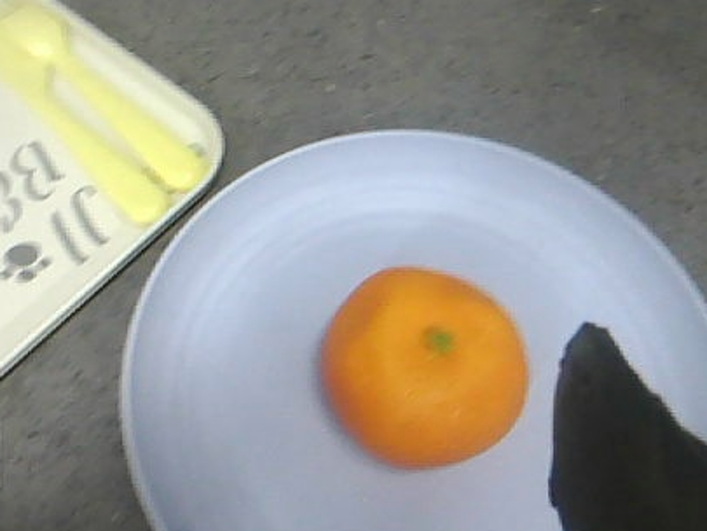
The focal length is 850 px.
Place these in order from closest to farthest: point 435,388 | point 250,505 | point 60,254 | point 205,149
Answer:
point 435,388
point 250,505
point 60,254
point 205,149

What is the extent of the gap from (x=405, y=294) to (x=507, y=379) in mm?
44

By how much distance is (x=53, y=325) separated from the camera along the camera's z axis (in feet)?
1.12

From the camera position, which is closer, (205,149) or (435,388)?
(435,388)

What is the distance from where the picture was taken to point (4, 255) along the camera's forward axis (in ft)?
1.19

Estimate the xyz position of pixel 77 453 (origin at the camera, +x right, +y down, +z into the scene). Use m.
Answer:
(-0.107, 0.073, 0.328)

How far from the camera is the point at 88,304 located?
14.04 inches

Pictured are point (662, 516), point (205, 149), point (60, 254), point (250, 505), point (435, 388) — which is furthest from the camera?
point (205, 149)

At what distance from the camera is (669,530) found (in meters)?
0.09

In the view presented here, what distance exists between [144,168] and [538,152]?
181 mm

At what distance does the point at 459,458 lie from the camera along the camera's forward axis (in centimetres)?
29.8

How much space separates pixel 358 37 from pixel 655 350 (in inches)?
8.06

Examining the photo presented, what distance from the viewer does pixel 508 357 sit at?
0.29 m

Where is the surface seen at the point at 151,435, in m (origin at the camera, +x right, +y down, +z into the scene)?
(-0.073, 0.061, 0.306)

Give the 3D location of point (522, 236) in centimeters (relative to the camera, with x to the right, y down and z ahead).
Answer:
(7.2, -1.2, 37.3)

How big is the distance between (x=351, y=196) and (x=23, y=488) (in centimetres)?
17.7

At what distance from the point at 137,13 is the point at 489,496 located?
29.1 centimetres

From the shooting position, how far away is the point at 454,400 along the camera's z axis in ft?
0.94

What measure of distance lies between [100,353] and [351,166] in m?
0.13

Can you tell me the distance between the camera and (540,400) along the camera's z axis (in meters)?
0.34

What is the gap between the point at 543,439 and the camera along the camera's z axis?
334 mm

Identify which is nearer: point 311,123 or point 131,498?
point 131,498
